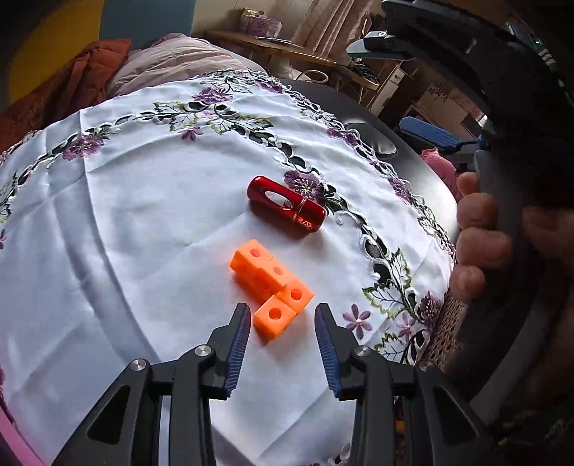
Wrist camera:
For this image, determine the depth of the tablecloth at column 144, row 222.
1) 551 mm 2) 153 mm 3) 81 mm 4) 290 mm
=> 2
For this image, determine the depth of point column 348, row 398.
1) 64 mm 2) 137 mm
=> 1
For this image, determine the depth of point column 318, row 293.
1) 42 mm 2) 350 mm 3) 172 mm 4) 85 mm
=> 3
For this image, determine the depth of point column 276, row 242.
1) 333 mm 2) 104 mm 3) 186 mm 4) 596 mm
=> 3
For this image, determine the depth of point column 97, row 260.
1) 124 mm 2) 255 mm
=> 1
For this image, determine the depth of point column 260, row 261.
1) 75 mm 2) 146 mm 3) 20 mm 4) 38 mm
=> 2
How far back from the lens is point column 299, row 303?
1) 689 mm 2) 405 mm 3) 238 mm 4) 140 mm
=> 4
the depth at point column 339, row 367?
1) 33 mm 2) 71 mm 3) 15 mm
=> 2
